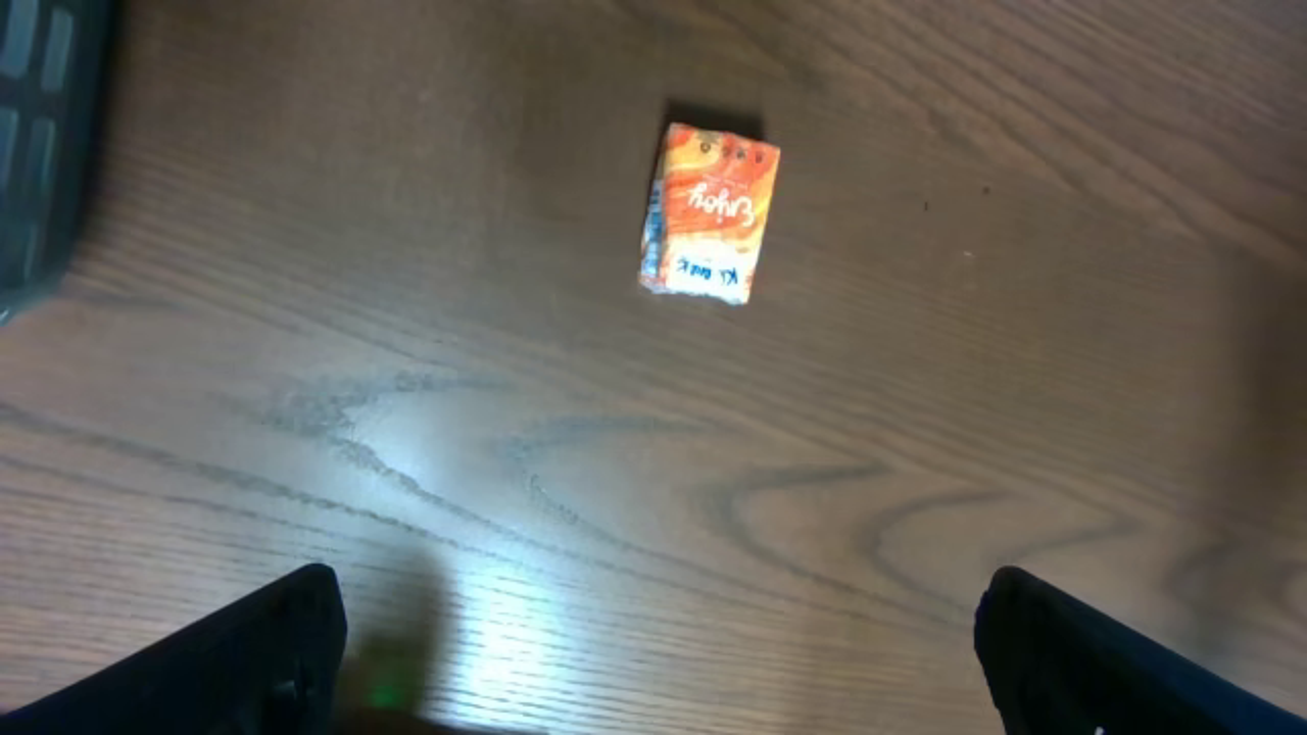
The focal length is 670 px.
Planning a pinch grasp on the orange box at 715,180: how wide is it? approximately 53 mm
